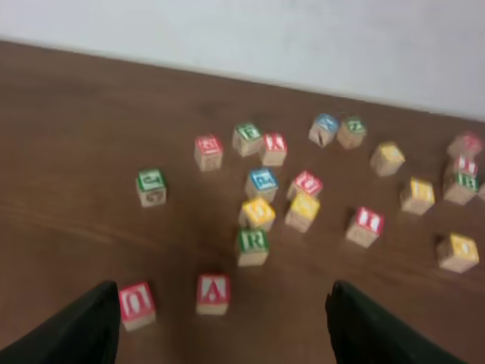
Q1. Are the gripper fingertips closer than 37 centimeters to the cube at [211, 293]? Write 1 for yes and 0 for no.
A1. 1

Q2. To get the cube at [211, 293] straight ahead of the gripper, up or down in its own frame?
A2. down

